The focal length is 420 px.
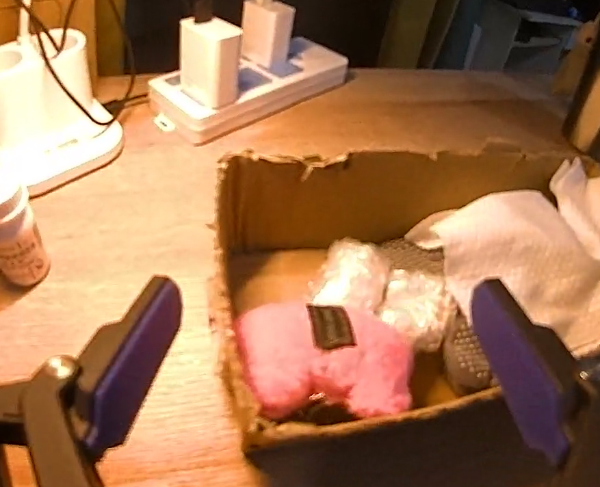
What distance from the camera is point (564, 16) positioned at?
3.431 feet

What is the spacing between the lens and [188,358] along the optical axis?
7.63 inches

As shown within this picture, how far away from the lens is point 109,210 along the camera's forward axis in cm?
24.5

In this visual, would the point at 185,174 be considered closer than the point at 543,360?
No

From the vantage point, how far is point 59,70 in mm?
234

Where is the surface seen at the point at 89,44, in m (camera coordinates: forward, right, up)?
(0.285, -0.177, 0.156)

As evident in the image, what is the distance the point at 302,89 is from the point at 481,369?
0.282m

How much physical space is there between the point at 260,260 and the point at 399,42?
2.658 feet

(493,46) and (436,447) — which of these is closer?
(436,447)

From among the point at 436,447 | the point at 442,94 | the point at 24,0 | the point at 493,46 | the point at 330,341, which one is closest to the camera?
the point at 330,341

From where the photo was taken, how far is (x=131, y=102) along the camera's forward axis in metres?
0.326

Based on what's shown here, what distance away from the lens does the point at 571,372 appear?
7.2 centimetres

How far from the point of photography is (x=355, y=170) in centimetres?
20.8

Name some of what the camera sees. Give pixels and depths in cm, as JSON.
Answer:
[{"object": "pink plush", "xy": [325, 363], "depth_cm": 15.0}, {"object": "cardboard box", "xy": [394, 436], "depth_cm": 18.0}]

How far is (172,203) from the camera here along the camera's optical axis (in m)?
0.259

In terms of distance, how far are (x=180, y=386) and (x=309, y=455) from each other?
0.217 feet

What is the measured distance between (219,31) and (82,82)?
0.108 m

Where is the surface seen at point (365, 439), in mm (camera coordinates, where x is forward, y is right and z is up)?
(178, 29, -92)
